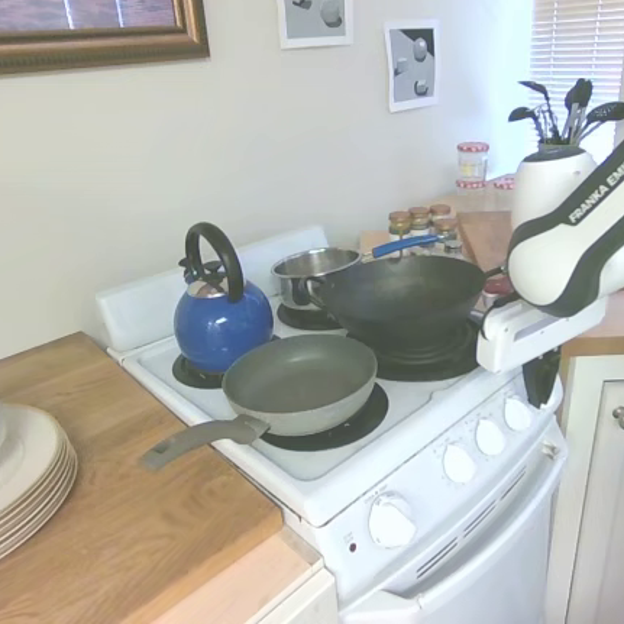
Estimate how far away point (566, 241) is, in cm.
50.2
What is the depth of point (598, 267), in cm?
49.6
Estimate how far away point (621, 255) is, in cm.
52.5
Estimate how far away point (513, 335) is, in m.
0.678
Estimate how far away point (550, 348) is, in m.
0.731
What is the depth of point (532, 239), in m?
0.532
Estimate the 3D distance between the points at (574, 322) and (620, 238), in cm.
28.2
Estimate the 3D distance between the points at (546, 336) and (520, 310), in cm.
6.5
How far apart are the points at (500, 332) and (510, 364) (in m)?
0.054
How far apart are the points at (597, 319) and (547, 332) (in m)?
0.092
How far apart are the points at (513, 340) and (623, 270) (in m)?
0.178
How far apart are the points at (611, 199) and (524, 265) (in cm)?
10.3
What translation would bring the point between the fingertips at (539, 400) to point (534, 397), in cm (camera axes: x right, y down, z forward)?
-0.9, -0.6, -0.9
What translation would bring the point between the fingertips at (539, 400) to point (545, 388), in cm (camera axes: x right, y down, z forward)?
-0.1, -2.0, -2.2
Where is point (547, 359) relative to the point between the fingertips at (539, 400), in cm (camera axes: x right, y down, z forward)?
-0.4, -6.2, -4.1
